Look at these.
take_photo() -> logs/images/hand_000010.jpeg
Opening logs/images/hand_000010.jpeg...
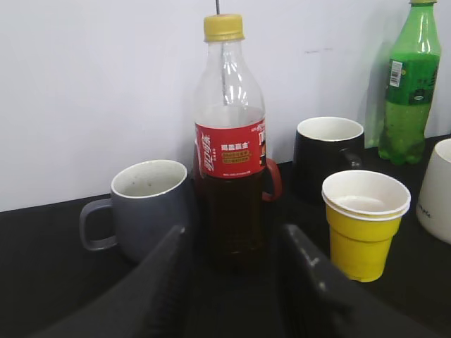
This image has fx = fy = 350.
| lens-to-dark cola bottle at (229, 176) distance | 278 mm |
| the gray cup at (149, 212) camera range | 316 mm |
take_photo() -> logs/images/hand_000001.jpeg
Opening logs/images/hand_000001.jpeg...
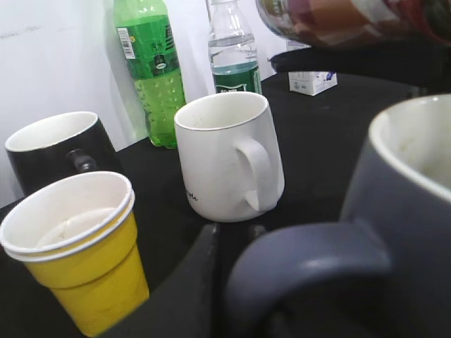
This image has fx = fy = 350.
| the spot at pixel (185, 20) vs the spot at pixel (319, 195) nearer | The spot at pixel (319, 195) |
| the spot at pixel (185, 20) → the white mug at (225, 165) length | 316 mm |
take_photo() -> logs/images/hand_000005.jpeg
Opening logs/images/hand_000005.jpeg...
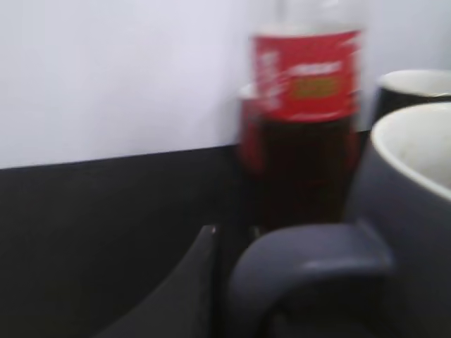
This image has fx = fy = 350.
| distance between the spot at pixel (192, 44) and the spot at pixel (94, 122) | 134 mm |
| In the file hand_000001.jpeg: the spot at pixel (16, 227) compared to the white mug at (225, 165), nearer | The spot at pixel (16, 227) |
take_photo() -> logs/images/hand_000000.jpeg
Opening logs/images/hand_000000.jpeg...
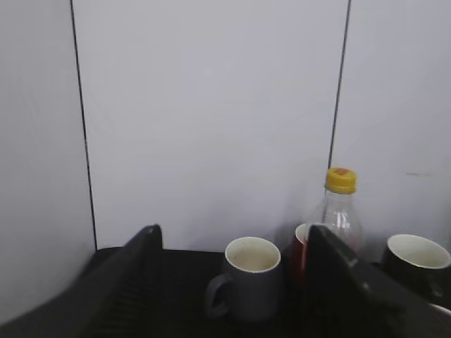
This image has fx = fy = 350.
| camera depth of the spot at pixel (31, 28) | 425 mm |
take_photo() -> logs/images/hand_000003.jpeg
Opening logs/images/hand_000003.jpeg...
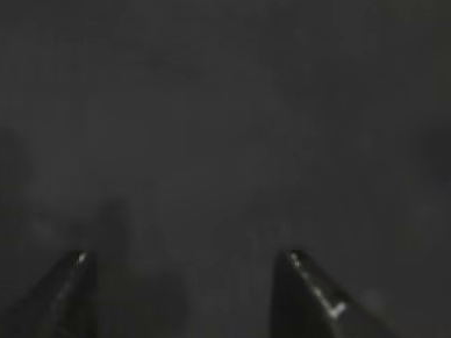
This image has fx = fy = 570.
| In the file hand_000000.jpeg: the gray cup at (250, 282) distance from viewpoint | 432 mm |
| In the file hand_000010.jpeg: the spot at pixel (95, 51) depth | 413 mm |
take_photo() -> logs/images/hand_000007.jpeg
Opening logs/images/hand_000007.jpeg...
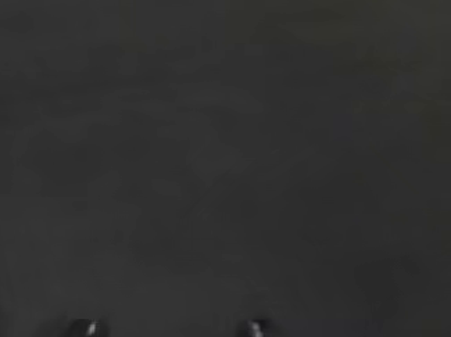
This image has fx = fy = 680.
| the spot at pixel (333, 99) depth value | 357 mm |
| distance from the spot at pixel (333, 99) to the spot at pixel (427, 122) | 48 mm |
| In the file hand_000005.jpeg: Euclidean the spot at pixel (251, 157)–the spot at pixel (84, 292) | 179 mm |
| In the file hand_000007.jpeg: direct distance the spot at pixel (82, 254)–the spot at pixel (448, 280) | 162 mm |
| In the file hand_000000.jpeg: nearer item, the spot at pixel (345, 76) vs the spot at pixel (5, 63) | The spot at pixel (5, 63) |
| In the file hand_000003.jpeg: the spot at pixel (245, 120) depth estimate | 286 mm |
